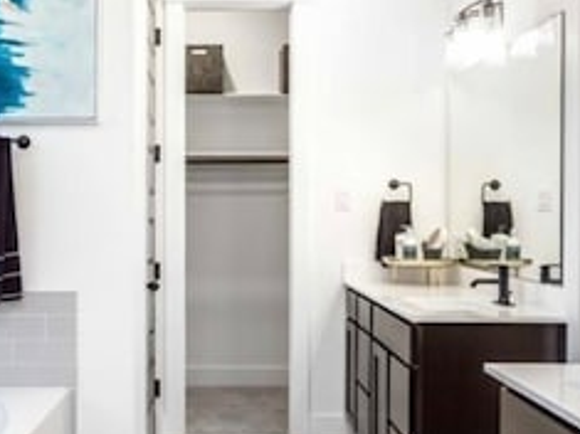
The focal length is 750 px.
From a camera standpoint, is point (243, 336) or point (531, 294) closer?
point (531, 294)

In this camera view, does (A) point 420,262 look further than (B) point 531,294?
Yes

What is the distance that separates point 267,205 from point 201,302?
0.71m

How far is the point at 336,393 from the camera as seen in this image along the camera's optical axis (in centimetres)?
346

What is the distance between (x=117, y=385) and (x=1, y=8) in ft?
4.35

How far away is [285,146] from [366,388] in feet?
6.14

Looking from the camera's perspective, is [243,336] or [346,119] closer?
[346,119]

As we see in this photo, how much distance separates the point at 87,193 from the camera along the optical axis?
8.18ft

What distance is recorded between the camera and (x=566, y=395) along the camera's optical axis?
4.45ft

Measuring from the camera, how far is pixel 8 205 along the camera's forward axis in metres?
2.37

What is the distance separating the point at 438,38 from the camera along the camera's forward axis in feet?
11.7

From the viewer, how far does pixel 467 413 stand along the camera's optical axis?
2232mm

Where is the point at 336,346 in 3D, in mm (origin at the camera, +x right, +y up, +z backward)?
(206, -601, -3481)

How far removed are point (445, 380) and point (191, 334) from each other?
252 cm

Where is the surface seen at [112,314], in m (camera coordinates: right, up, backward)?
(-0.61, -0.33, -2.49)

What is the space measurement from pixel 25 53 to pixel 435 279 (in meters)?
1.97

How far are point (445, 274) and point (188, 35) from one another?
2100 mm

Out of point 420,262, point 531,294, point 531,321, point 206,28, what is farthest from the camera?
point 206,28

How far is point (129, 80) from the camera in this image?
8.18ft

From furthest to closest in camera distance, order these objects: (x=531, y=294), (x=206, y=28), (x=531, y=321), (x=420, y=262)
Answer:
(x=206, y=28) > (x=420, y=262) > (x=531, y=294) > (x=531, y=321)

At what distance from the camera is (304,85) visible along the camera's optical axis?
3.45 metres

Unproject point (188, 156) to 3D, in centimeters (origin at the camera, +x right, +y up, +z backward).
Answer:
(-61, 35, -439)

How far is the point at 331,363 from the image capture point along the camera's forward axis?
3468mm
